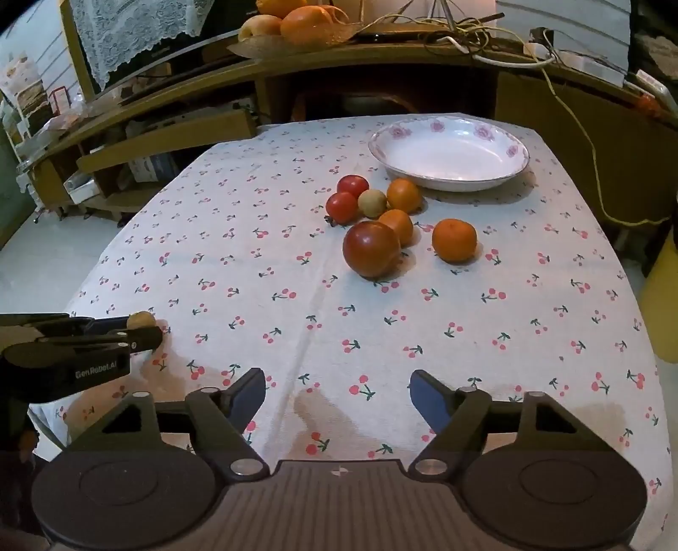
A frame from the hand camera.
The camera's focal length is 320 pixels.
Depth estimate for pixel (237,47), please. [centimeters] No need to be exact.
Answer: about 37 cm
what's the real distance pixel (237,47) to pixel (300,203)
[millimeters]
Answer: about 337 mm
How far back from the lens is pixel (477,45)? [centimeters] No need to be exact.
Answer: about 35 cm
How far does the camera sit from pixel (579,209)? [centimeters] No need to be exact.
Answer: about 26 cm
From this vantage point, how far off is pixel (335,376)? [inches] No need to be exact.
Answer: about 8 in
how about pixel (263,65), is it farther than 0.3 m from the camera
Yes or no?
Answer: yes
